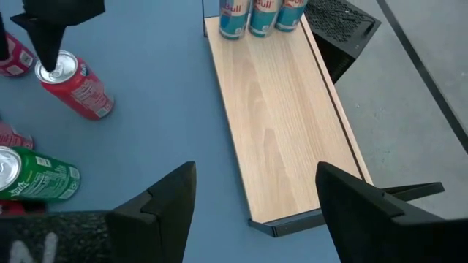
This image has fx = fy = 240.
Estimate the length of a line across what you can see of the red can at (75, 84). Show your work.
Real size ≈ 6.4 cm
Opposite edges: (63, 101), (88, 67)
Size in the image = √((88 - 63)² + (101 - 67)²) = 42 px
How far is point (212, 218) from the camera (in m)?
0.39
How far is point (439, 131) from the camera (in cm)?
147.6
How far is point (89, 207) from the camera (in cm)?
37.9
